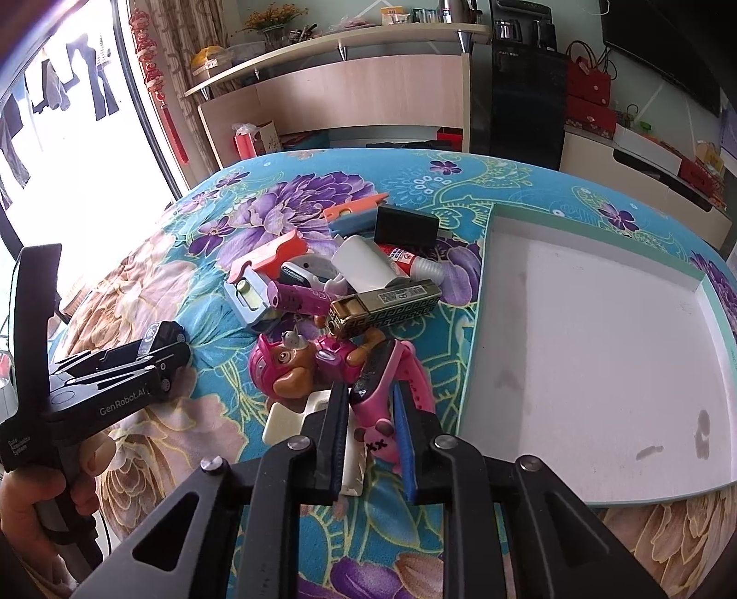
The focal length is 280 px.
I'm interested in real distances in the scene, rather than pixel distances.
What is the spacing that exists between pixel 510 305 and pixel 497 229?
92mm

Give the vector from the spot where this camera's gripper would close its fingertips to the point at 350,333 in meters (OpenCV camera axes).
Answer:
(-0.010, -0.027, 0.029)

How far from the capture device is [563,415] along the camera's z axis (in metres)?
0.13

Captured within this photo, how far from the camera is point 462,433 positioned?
0.454 feet

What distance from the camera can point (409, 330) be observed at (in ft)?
0.62

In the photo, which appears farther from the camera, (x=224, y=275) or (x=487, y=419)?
(x=224, y=275)

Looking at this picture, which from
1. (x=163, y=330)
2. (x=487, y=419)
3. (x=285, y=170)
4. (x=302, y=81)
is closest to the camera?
(x=487, y=419)

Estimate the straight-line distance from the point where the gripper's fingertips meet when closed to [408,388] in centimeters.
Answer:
2.6

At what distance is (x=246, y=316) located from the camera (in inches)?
7.51

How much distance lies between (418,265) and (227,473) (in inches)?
7.23

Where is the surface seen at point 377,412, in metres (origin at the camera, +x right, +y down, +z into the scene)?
(0.005, 0.039, 0.112)

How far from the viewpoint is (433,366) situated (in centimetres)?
16.9

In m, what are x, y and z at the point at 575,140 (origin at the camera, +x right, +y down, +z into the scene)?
(0.897, -0.760, 0.786)

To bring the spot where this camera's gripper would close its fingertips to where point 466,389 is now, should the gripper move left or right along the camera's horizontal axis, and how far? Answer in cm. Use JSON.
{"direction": "right", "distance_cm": 4.7}

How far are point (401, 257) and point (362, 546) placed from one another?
0.636 ft

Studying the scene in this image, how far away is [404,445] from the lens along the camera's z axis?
0.267 ft

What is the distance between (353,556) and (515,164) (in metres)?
0.46

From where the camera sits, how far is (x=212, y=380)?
17.8cm

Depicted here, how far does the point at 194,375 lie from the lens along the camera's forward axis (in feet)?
0.60

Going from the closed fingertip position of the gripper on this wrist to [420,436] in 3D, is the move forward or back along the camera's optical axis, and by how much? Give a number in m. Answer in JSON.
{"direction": "back", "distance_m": 0.048}

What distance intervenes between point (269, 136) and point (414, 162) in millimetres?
1236

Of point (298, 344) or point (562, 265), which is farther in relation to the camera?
point (562, 265)

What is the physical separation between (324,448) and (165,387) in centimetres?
17.7

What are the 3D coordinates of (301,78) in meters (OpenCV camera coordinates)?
(-0.361, -1.306, 1.100)

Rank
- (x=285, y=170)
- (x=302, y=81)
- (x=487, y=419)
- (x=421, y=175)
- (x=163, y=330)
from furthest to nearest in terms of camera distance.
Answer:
(x=302, y=81) → (x=285, y=170) → (x=421, y=175) → (x=163, y=330) → (x=487, y=419)

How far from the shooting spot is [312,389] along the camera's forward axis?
148 mm
